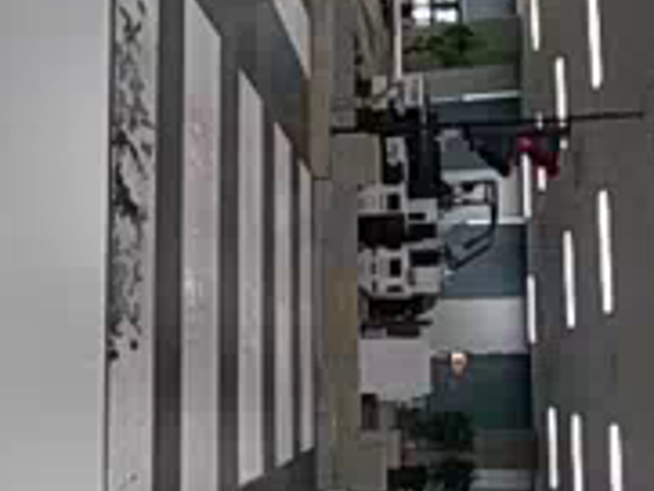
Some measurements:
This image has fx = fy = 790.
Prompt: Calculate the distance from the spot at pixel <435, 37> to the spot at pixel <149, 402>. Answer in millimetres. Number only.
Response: 11353

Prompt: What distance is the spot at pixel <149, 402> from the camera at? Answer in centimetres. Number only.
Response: 275.6

